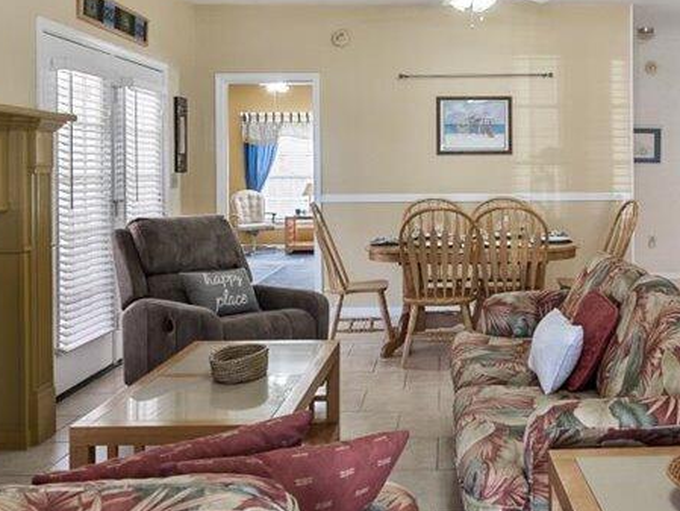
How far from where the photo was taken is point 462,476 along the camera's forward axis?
230 cm

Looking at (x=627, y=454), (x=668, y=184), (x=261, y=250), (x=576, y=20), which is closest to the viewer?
(x=627, y=454)

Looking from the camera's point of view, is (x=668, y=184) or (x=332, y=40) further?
(x=668, y=184)

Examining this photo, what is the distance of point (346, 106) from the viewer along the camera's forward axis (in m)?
7.27

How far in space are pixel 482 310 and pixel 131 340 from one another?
1709mm

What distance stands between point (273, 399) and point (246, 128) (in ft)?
33.8

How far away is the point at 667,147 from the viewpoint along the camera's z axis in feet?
28.0

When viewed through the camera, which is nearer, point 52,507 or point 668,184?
point 52,507

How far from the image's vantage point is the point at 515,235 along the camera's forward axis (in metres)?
5.69

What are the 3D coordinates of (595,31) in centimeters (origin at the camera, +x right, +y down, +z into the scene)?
(211, -185, 697)

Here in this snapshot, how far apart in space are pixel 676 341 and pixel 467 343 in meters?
1.48

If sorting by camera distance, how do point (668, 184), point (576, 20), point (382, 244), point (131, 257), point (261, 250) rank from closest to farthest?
point (131, 257), point (382, 244), point (576, 20), point (668, 184), point (261, 250)

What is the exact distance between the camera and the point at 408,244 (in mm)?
5663

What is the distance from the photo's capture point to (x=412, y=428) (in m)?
4.12

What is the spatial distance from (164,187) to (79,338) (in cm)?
173

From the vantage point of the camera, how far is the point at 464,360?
3493 mm

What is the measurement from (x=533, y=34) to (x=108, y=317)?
3918mm

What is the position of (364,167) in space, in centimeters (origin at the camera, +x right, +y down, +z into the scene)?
(23, -73, 732)

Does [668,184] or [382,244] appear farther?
[668,184]

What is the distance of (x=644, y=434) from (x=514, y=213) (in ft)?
16.7

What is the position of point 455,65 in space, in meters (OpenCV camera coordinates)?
(0.96, -1.56, 7.12)

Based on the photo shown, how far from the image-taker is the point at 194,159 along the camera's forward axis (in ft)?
24.1

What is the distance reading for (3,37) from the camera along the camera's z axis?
444cm
